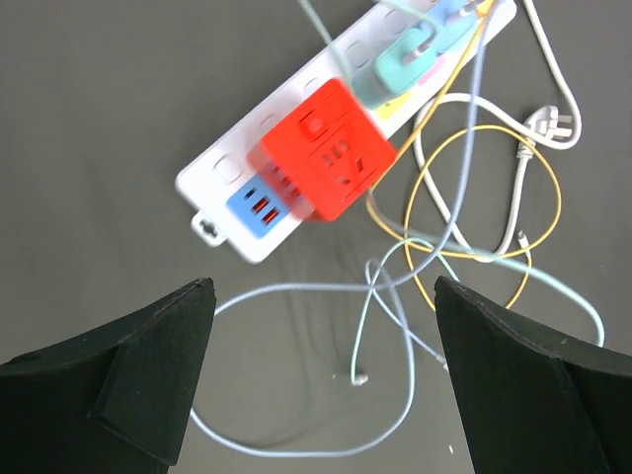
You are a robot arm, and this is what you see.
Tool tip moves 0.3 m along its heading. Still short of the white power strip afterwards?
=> no
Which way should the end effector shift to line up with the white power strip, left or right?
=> Left, as far as I can tell.
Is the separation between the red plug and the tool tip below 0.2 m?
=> yes
